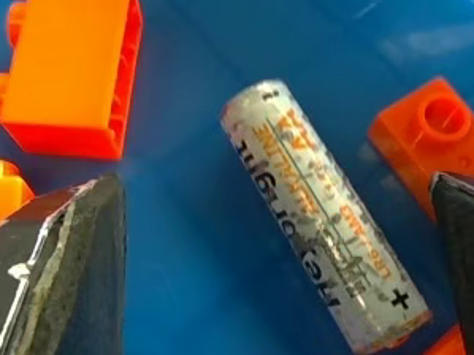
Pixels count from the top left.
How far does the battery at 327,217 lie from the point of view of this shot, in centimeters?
10.7 centimeters
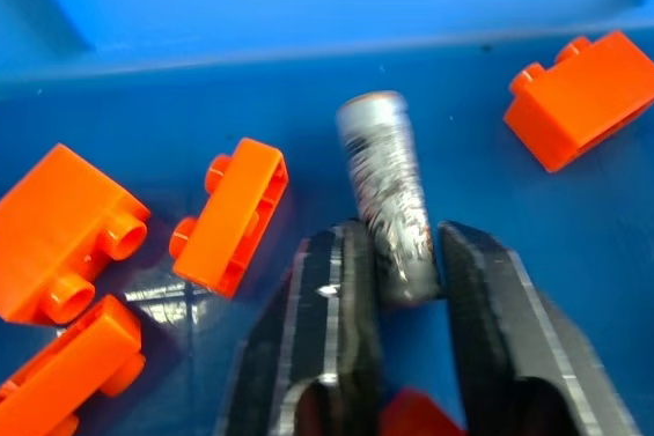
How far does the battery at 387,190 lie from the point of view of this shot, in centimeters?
9.3 centimeters
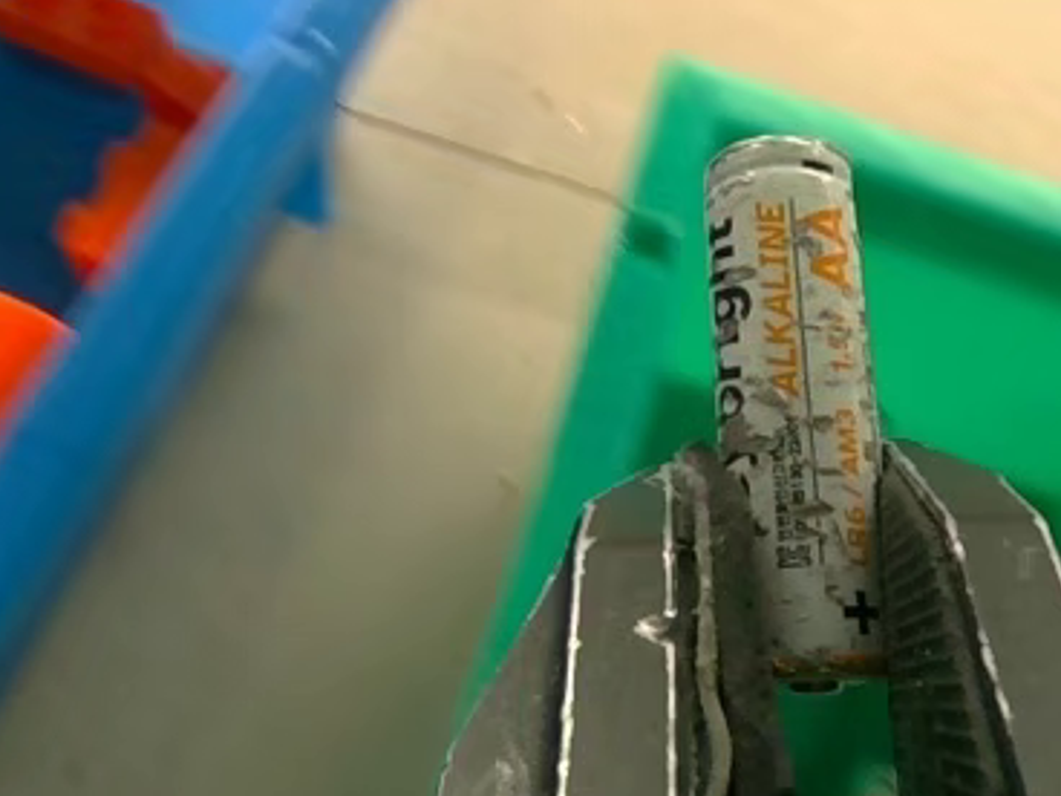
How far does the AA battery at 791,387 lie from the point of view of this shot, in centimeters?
9.5 centimeters
